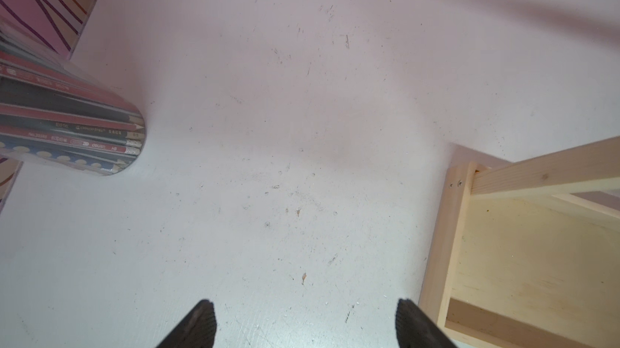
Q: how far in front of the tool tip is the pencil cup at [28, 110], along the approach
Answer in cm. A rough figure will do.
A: 11 centimetres.
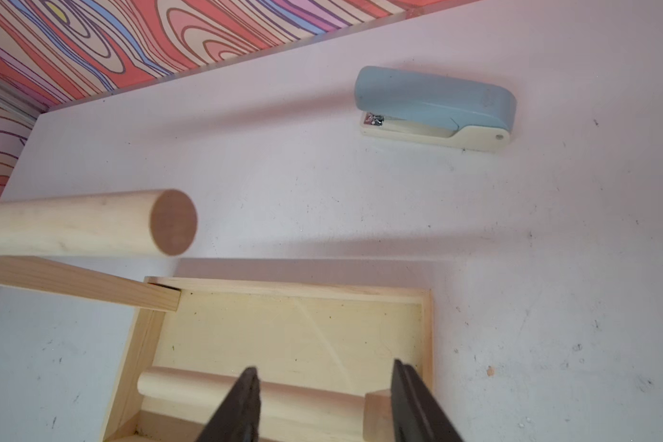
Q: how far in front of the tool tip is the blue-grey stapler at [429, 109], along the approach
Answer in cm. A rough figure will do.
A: 24 centimetres.
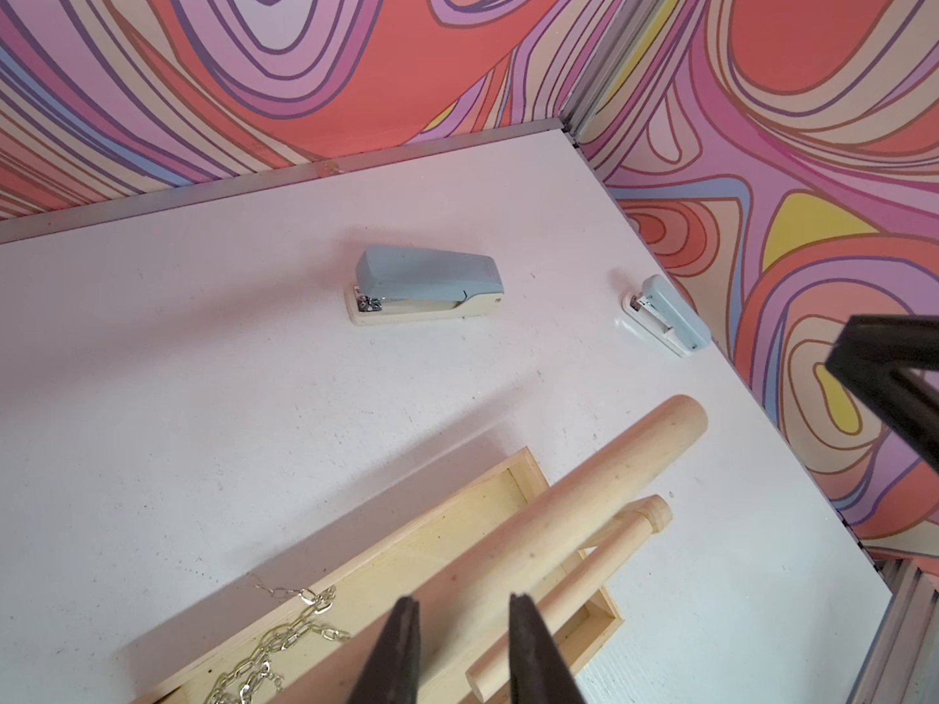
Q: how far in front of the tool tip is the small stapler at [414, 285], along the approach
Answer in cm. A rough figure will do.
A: 31 centimetres.
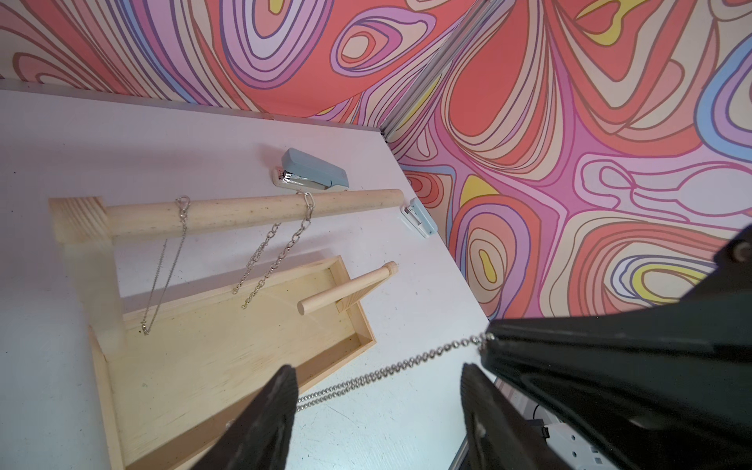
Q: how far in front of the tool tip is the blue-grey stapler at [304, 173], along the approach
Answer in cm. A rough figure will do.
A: 42 centimetres.
